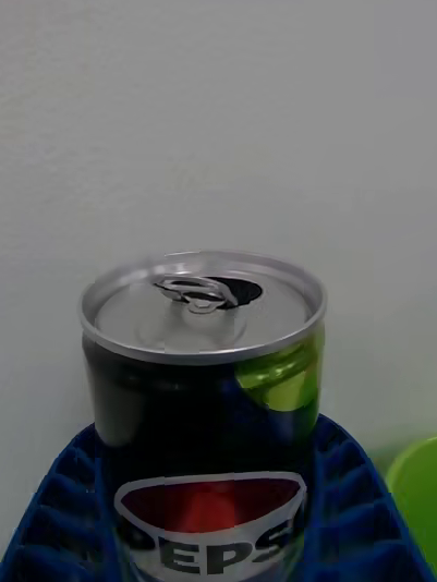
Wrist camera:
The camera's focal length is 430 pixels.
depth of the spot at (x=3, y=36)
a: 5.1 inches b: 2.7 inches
a: 5.1 inches
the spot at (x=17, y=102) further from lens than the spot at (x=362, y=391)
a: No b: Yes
a: No
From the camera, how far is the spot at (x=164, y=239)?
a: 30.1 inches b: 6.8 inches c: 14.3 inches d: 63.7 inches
b: 6.8 inches
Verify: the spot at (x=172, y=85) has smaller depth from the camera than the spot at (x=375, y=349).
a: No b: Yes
b: Yes
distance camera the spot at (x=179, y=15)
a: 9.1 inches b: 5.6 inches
b: 5.6 inches
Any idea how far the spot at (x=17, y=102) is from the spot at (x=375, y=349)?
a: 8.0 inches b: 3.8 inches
a: 8.0 inches
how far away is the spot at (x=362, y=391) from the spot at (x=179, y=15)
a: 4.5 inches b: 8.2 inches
b: 8.2 inches
